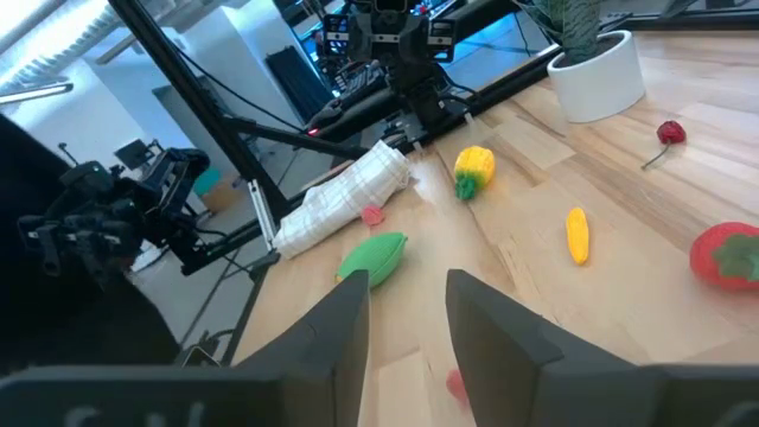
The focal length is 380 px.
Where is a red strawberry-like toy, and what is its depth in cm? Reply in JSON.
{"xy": [726, 248], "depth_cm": 21.2}
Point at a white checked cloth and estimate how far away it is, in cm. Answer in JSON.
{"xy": [375, 177], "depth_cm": 58.8}
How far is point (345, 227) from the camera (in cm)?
61.7
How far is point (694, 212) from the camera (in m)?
0.288
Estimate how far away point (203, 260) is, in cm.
87.4
